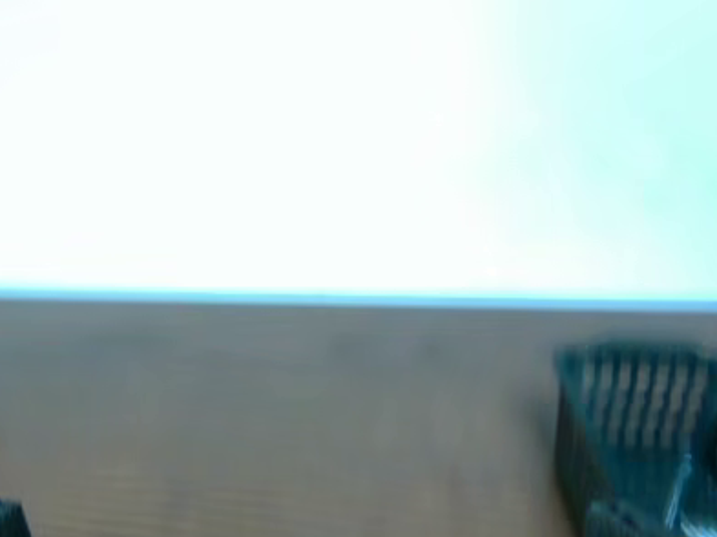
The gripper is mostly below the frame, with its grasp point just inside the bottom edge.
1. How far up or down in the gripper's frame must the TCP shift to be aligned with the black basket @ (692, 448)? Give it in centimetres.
18.5 cm down.
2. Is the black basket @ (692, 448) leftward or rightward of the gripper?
Right.
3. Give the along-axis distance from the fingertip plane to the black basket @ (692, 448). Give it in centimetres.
25.9 cm.
